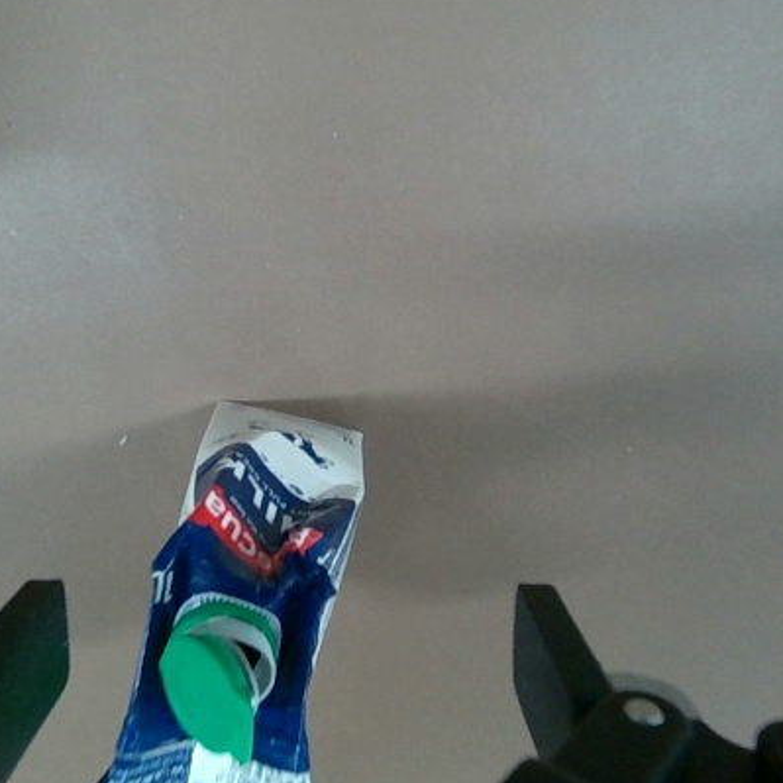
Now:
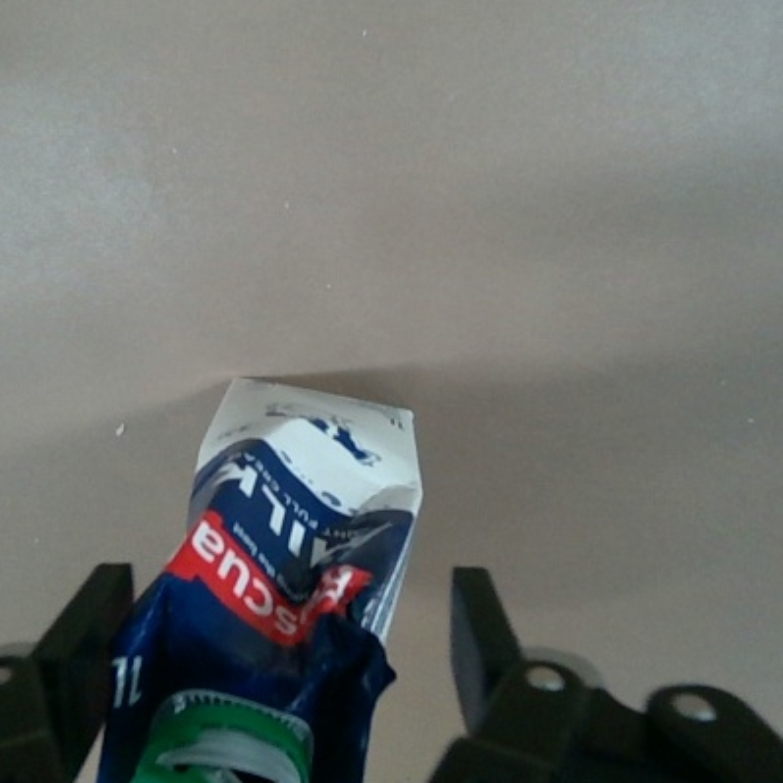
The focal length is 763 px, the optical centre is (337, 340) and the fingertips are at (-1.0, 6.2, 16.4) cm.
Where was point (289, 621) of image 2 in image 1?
[267, 561]
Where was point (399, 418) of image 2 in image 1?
[350, 437]
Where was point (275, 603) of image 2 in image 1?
[257, 549]
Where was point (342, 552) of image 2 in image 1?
[303, 522]
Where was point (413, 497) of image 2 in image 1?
[357, 492]
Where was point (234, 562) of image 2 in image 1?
[231, 519]
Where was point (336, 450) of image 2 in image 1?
[300, 456]
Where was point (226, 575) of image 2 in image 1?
[226, 527]
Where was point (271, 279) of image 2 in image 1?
[254, 323]
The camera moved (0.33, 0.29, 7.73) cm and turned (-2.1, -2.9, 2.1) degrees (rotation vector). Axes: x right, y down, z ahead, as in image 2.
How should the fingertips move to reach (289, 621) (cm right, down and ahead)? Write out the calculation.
In image 1: (267, 561)
Lens distortion: small
Corrected for the turn = (267, 561) rotated by (2.1, 2.9, -2.1) degrees = (314, 532)
Disparity in y = 532 - 621 = -89 px
Pixels from centre = 532 - 340 = 192 px
Depth = (focal length * move down - pixels from centre * move ahead) / disparity = (763 * 0.29 - 192 * 7.73) / (-89) = (221.27 - 1484.16) / (-89) = -1262.89 / (-89) = 14.2 cm
Right of the camera = (x - centre x) * depth / focal length = (289 - 337) * 14.2 / 763 = -0.9 cm
Down from the camera = (y - centre y) * depth / focal length = (621 - 340) * 14.2 / 763 = 5.2 cm
Offset = (right, down, depth) - fingertips = (-0.9, 5.2, 14.2) - (-1.0, 6.2, 16.4) = (0.1, -1.0, -2.2) cm
Between the fingers? maybe
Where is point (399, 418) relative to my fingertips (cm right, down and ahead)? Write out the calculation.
In image 1: (350, 437)
Lens distortion: small
Corrected for the turn = (350, 437) rotated by (2.1, 2.9, -2.1) degrees = (392, 408)
Disparity in y = 408 - 418 = -10 px
Pixels from centre = 408 - 340 = 68 px
Depth = (focal length * move down - pixels from centre * move ahead) / disparity = (763 * 0.29 - 68 * 7.73) / (-10) = (221.27 - 525.64) / (-10) = -304.37 / (-10) = 30.4 cm
Right of the camera = (x - centre x) * depth / focal length = (399 - 337) * 30.4 / 763 = 2.5 cm
Down from the camera = (y - centre y) * depth / focal length = (418 - 340) * 30.4 / 763 = 3.1 cm
Offset = (right, down, depth) - fingertips = (2.5, 3.1, 30.4) - (-1.0, 6.2, 16.4) = (3.5, -3.1, 14.0) cm
Between the fingers? no
